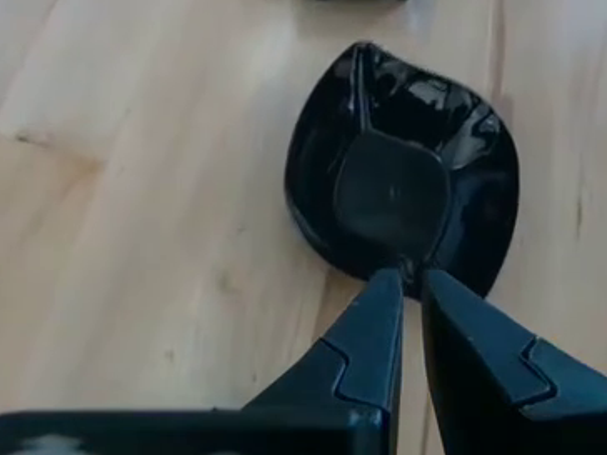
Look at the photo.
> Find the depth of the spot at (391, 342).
Approximately 0.074 m.
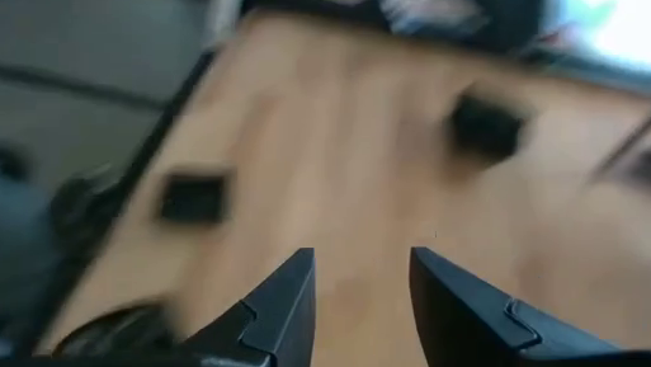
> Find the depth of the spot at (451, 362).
Approximately 0.078 m.
